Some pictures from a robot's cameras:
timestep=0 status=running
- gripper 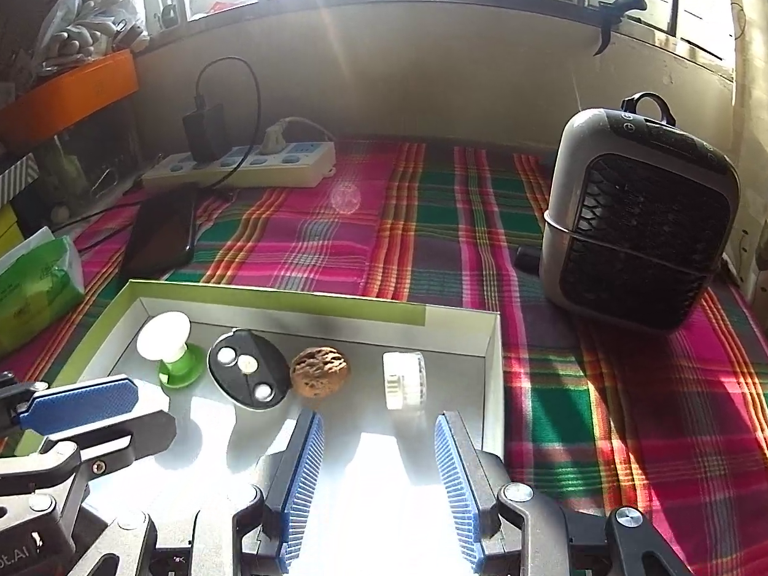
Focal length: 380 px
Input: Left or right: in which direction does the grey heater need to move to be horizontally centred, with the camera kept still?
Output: left
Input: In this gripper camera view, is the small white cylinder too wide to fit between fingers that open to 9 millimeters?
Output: yep
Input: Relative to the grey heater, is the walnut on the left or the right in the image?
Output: left
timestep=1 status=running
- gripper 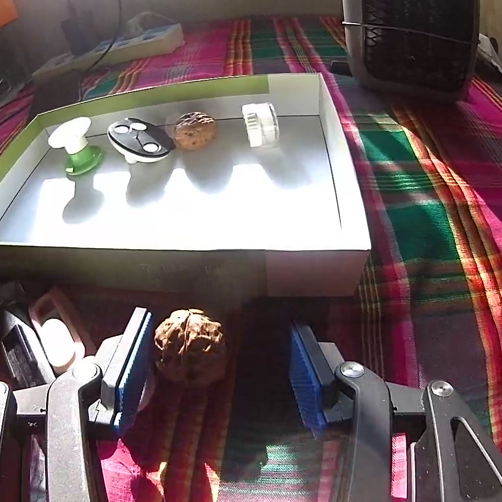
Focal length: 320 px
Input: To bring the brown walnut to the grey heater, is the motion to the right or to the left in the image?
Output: right
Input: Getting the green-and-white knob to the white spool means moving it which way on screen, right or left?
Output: right
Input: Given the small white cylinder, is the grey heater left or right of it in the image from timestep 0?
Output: right
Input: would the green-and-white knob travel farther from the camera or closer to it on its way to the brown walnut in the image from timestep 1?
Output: closer
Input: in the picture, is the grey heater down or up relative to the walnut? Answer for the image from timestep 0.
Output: up
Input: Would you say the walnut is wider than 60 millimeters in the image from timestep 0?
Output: nope
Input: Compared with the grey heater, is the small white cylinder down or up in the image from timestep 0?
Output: down
